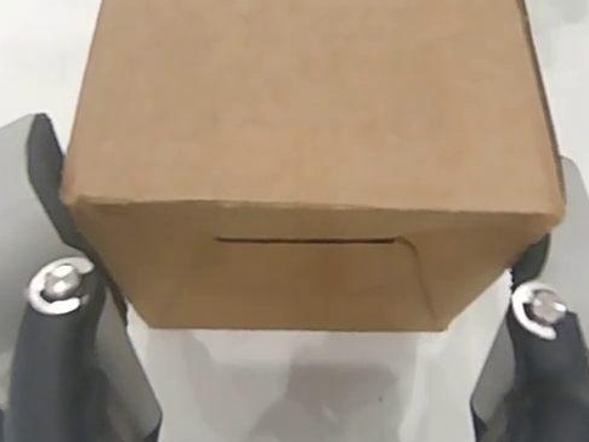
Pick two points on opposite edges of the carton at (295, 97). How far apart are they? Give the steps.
Physical span ≈ 7.9 cm
Endpoints: (79, 94), (545, 101)
Span in the image = √((545 − 79)² + (101 − 94)²) = 466 px
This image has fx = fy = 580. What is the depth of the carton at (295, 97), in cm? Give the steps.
Distance from the camera = focal length × physical span ÷ span in the image = 580 × 7.9 ÷ 466 = 9.8 cm
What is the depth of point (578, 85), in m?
0.21
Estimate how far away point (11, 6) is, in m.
0.21
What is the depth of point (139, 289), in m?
0.12
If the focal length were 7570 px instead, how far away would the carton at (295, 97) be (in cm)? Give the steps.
Distance from the camera = focal length × physical span ÷ span in the image = 7570 × 7.9 ÷ 466 = 128.3 cm
